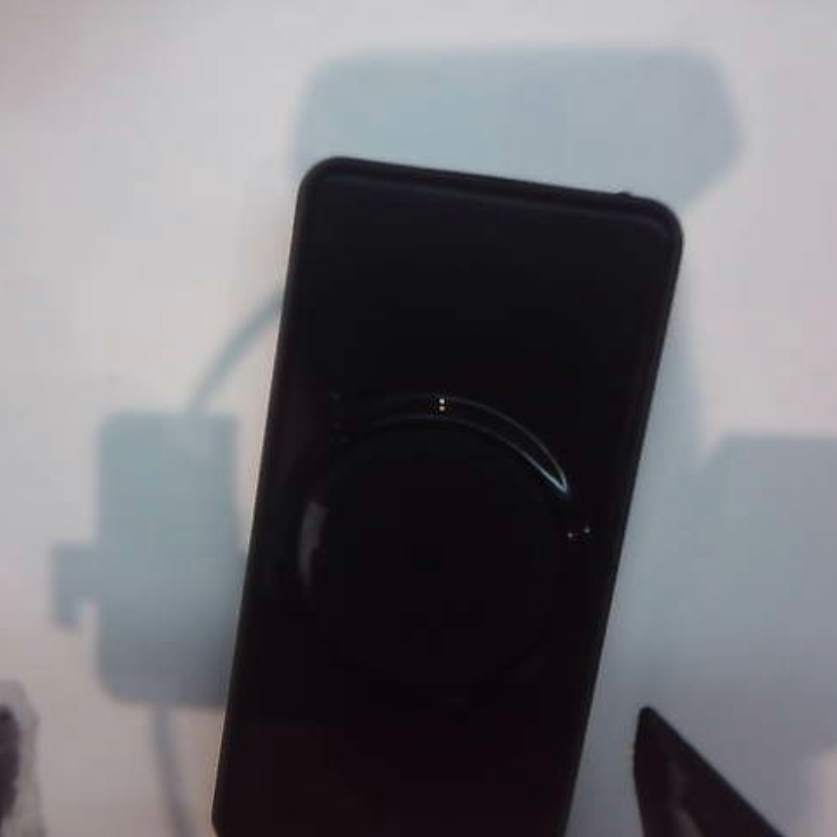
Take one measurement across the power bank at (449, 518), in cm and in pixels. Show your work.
Real size ≈ 7.1 cm
Edges: (257, 492), (622, 542)
Size in the image = sqrt((622 - 257)^2 + (542 - 492)^2) = 368 px
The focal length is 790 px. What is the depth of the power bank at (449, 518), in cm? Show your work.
Depth = focal length * real size / size in the image = 790 * 7.1 / 368 = 15.2 cm
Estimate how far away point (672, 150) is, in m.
0.154
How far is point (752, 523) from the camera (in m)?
0.160
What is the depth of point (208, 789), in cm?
18.2
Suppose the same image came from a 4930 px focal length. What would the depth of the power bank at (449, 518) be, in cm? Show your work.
Depth = focal length * real size / size in the image = 4930 * 7.1 / 368 = 95.1 cm
